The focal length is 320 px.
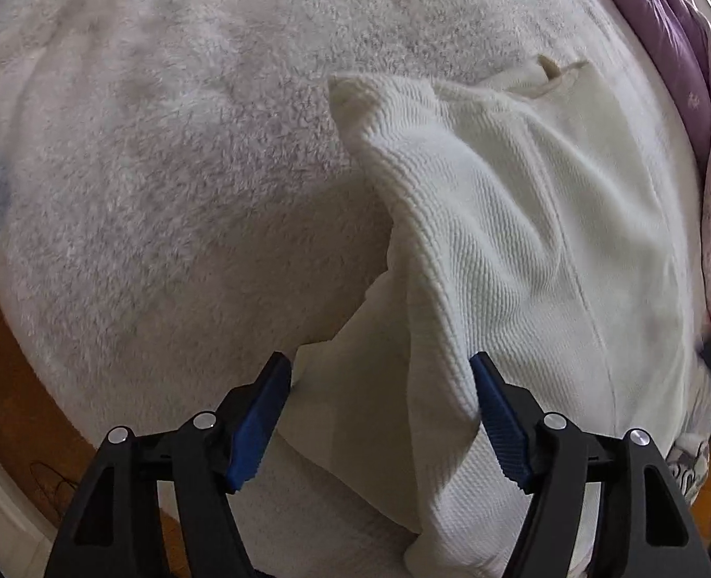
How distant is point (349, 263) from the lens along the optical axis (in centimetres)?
17.2

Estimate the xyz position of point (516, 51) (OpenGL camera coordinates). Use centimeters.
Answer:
(14.1, 21.3, -19.9)

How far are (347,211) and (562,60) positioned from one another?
1.000 feet

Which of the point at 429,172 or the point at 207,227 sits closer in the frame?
the point at 429,172

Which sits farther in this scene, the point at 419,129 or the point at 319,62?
the point at 319,62

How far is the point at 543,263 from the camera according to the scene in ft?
0.474

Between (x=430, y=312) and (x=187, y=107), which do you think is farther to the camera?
(x=187, y=107)

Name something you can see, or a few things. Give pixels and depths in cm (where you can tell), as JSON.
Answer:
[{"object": "cream waffle-knit garment", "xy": [524, 233], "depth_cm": 13.6}, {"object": "purple quilt", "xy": [676, 46]}]

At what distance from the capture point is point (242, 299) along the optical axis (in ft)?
0.517

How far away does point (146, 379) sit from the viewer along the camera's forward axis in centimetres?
14.4

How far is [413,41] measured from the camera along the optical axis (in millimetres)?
172

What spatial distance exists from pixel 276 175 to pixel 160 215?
6.7cm

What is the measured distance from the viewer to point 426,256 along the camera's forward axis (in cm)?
10.3

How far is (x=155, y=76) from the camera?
13.1 cm

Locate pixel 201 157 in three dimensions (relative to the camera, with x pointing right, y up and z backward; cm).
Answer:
(-8.4, 6.9, -14.6)

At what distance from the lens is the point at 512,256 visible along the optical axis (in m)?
0.135

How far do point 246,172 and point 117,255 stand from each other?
8.6 cm

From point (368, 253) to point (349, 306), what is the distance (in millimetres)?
31
